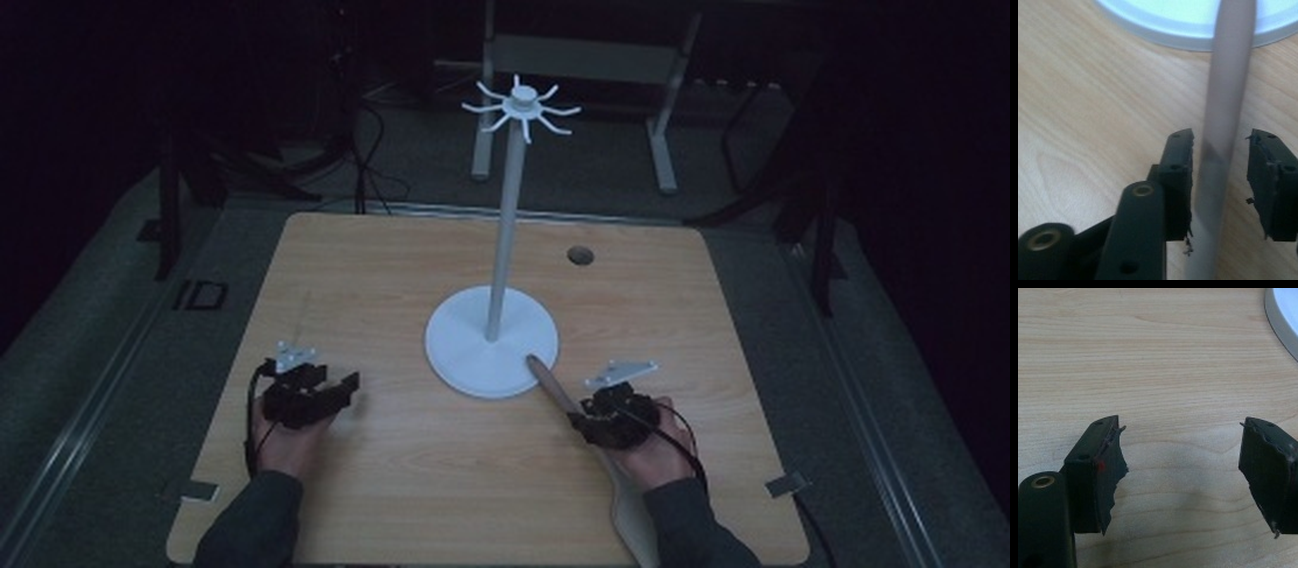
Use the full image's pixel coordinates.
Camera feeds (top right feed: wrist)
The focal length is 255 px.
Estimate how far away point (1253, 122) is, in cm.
14.7
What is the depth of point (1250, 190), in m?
0.134
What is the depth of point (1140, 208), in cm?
6.3
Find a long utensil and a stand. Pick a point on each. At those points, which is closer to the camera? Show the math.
Long utensil: at (1228, 105), depth ~ 12.6 cm
Stand: at (1183, 22), depth ~ 15.7 cm
Compare the depths: 12.6 < 15.7
Closer to the camera: long utensil
